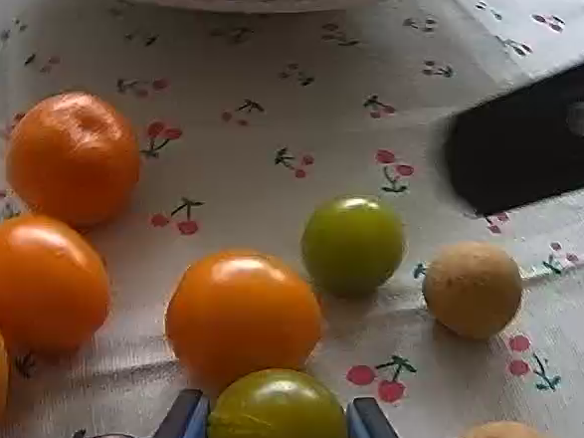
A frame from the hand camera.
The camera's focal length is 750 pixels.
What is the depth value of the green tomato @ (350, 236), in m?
0.19 metres
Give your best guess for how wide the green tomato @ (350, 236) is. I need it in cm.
3 centimetres
